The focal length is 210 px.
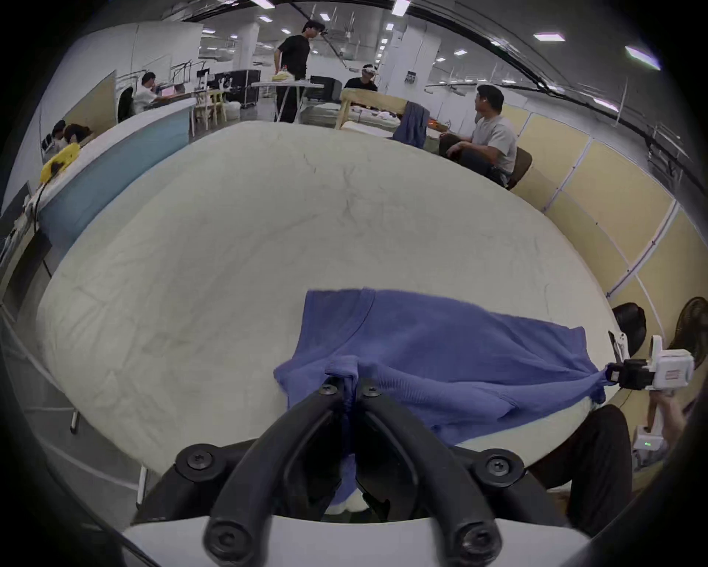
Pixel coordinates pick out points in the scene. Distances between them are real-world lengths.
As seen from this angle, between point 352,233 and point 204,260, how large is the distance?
8.26 inches

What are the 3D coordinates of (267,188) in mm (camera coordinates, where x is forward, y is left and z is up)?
(345, 162, 180)

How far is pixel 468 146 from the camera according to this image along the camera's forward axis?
109.0 cm

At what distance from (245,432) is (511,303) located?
1.343 feet

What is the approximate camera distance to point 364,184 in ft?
1.403

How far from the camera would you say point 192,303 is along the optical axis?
0.600ft

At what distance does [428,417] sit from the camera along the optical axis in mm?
132

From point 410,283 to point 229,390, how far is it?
0.787ft

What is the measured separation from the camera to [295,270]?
0.243 m

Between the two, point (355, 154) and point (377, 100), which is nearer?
point (355, 154)

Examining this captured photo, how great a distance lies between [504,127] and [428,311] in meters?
1.622

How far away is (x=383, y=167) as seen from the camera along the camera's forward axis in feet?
1.753

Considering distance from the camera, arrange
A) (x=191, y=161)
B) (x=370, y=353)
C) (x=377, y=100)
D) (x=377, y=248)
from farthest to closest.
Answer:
(x=377, y=100) → (x=191, y=161) → (x=377, y=248) → (x=370, y=353)

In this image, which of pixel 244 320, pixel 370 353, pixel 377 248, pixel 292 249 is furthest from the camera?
pixel 377 248

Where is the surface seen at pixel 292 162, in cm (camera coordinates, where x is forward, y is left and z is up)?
(43.7, 15.0, 29.4)

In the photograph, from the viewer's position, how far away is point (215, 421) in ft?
0.411

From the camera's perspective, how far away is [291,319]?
20.3cm

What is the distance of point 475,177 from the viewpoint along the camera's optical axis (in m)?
0.821

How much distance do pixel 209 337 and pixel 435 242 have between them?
13.98 inches

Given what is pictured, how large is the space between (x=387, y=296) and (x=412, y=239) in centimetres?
16.8

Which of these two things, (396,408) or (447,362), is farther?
(447,362)

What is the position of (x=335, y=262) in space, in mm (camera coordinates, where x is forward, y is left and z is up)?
(265, 25, 28)

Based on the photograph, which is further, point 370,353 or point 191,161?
point 191,161
